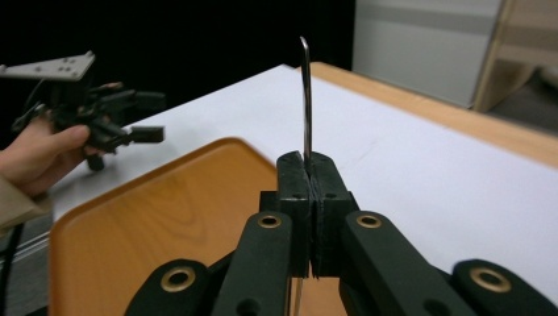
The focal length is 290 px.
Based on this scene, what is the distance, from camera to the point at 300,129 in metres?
0.452

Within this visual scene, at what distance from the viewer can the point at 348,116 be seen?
1.517 feet

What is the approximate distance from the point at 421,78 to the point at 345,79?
1067 mm

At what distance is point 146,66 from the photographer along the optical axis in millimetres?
979

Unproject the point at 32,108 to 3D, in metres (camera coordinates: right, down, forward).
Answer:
(-0.299, -0.060, 0.345)

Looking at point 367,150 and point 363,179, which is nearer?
point 363,179

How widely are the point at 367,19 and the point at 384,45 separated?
0.173 m

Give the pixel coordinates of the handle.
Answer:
(305,99)

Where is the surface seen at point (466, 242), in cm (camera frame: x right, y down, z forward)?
(17.4, 7.9, 26.2)

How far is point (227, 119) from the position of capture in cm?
51.2

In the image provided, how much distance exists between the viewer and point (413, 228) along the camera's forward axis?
11.09 inches

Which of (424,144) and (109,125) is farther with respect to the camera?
(424,144)

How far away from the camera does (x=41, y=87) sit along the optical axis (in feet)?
1.097

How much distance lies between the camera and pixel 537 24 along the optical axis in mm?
1025

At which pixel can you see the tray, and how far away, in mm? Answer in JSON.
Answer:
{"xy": [165, 203], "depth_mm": 359}

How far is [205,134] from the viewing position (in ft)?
1.572

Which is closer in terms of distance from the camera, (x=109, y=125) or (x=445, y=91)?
(x=109, y=125)

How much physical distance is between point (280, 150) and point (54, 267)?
29.4cm

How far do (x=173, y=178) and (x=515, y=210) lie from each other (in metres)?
0.400
